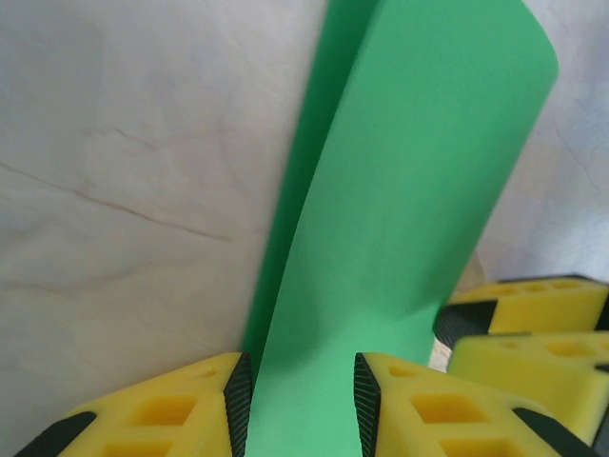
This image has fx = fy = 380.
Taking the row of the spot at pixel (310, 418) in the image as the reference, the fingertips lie above it.
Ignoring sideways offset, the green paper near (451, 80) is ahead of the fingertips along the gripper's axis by 0.05 m.
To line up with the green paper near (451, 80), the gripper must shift right.
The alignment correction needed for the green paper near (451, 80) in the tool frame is 0.04 m to the right and 0.06 m up.
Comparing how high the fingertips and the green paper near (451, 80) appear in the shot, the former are lower.
